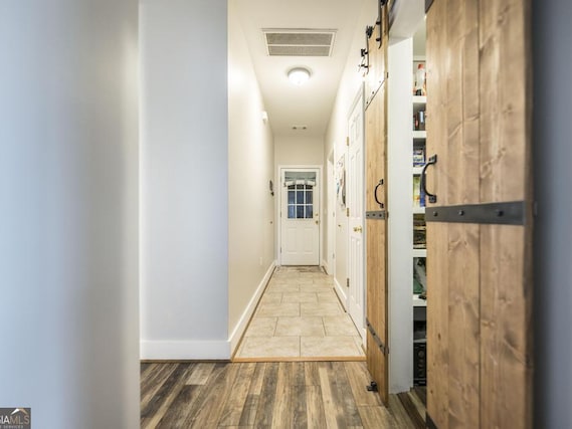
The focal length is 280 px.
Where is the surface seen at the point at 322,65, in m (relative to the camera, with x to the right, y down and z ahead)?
(0.42, -1.73, 3.30)

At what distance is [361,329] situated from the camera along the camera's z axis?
238cm

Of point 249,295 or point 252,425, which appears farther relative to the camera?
point 249,295

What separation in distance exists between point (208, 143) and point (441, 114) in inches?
62.9

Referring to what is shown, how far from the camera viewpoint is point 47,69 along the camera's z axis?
0.69m

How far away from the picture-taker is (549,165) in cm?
65

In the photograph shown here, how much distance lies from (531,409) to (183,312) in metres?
1.99

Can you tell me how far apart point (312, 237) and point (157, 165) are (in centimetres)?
440

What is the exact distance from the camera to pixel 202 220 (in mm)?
2127

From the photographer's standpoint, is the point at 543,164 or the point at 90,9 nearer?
the point at 543,164

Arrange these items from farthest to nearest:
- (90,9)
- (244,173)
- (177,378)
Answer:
1. (244,173)
2. (177,378)
3. (90,9)

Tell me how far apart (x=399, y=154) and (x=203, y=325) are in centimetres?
179

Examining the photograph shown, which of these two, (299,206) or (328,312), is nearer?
(328,312)

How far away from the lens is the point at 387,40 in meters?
1.53

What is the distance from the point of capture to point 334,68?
337 cm

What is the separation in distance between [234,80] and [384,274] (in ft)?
6.29

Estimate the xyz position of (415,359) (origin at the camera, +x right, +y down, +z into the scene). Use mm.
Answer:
(805, 897, 1752)

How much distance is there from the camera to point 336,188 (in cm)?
409

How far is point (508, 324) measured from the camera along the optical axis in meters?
0.69

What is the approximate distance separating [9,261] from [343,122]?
3.32 metres

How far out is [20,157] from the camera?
2.07 feet

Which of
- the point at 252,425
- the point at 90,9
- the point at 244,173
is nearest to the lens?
the point at 90,9

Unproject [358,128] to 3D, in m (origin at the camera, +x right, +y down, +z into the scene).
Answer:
(0.66, -0.78, 2.57)
